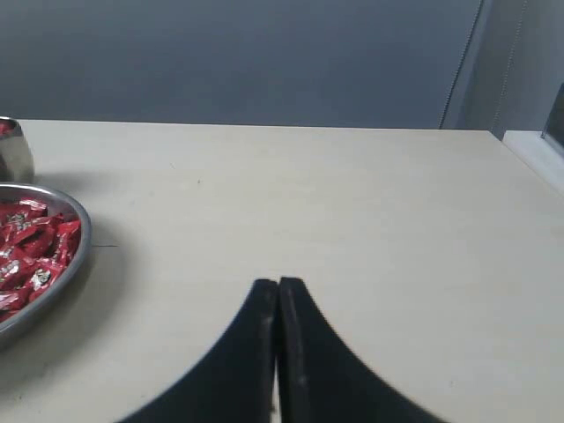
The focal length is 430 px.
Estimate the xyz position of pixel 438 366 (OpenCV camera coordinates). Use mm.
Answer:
(117, 129, 325)

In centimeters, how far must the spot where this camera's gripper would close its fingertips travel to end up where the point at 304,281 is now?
27.6

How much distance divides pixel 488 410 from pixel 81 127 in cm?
61.5

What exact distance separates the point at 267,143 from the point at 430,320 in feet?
1.163

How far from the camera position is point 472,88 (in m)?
0.928

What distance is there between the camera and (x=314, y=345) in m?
0.082

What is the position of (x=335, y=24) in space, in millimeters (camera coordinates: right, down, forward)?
(104, -320, 832)

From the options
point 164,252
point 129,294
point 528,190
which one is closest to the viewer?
point 129,294

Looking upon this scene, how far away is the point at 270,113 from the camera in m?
0.913

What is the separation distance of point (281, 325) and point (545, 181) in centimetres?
58.5

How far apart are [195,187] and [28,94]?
1.774 feet

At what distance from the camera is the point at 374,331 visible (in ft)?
1.143

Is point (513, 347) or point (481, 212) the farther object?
point (481, 212)

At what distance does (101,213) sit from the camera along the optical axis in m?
0.469

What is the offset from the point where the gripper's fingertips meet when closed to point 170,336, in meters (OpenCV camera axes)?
(-0.084, 0.079, 0.217)

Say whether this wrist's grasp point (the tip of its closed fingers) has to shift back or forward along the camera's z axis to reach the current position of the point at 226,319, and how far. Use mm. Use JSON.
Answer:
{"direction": "forward", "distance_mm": 232}

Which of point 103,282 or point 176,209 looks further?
point 176,209

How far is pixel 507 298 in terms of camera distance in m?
0.387

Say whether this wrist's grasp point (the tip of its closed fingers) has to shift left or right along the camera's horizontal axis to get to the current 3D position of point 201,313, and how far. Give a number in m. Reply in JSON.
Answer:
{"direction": "left", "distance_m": 0.065}

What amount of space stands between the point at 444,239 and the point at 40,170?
48.2 centimetres

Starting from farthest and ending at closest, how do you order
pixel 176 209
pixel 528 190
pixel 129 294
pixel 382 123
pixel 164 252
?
pixel 382 123, pixel 528 190, pixel 176 209, pixel 164 252, pixel 129 294

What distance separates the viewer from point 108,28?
80.2 cm

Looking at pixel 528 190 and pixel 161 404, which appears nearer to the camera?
pixel 161 404

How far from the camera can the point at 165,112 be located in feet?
2.932

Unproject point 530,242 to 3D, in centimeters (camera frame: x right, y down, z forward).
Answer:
(25.9, 5.3, 45.6)

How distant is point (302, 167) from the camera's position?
0.574 m
